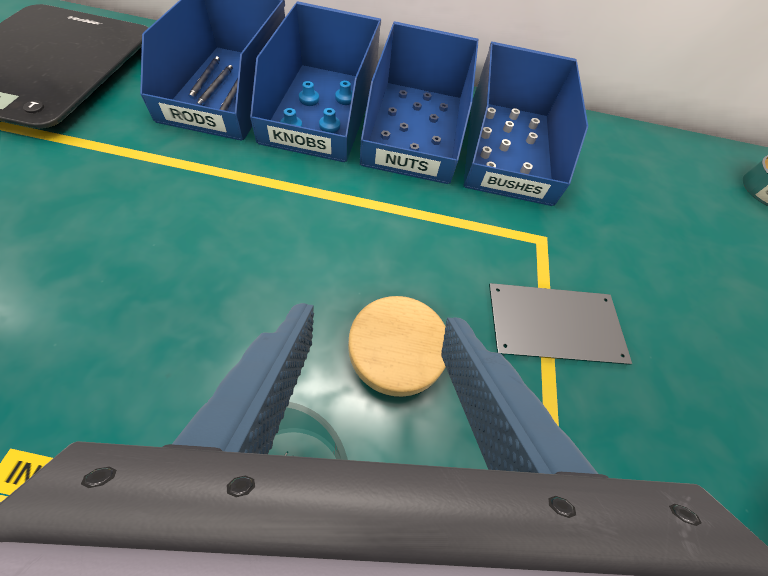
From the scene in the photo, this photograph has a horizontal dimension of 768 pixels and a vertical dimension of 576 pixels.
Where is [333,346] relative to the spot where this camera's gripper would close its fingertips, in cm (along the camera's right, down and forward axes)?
(-3.9, 2.4, 9.6)

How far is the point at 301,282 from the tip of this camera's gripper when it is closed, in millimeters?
146

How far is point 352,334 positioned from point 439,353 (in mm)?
69

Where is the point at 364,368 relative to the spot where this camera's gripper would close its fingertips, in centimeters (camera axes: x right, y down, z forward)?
(-1.2, 3.5, 6.3)

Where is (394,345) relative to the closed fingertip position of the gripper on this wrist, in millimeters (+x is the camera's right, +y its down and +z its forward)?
(11, 20, 75)

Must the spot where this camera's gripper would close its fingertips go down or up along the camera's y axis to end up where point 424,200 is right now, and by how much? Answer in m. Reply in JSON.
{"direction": "up", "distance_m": 0.119}

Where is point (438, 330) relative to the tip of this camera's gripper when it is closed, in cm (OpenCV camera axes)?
(4.6, 1.0, 8.5)

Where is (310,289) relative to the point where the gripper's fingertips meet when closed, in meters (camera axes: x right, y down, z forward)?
(-0.063, -0.023, 0.122)

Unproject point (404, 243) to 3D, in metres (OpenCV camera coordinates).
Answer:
(0.020, -0.044, 0.366)

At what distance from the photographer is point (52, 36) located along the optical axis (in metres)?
0.453

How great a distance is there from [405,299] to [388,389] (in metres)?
0.076

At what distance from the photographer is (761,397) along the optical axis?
12.54 inches

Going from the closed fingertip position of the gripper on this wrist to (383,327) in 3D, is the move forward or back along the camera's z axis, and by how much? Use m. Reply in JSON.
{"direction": "forward", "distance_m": 0.082}

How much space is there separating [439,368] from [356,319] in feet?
0.243

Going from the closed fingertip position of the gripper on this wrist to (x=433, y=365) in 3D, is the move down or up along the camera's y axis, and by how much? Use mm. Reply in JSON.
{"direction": "down", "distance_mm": 34}

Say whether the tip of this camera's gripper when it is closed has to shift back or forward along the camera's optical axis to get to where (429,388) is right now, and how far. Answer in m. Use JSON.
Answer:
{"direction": "forward", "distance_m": 0.086}

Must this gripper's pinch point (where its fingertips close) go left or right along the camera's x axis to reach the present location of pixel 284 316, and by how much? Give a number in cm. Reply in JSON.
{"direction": "left", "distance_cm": 8.2}

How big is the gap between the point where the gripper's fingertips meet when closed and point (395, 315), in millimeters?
89

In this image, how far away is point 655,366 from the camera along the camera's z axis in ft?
1.062

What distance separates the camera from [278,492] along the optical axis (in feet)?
0.211
